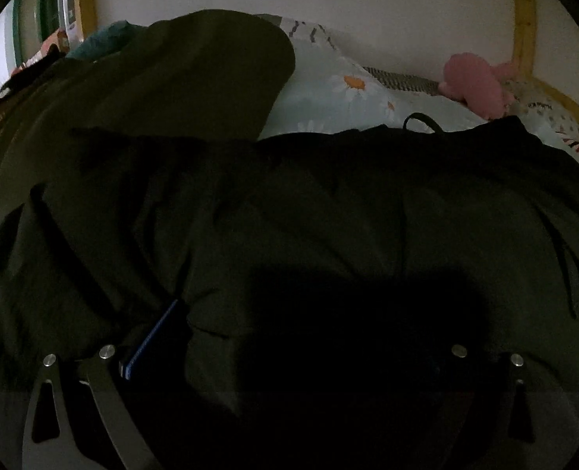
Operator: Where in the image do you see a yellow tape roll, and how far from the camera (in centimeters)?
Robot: not in frame
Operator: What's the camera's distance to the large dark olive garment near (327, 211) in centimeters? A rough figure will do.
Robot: 12 centimeters
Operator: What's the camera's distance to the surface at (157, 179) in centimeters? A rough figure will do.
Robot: 11 centimeters
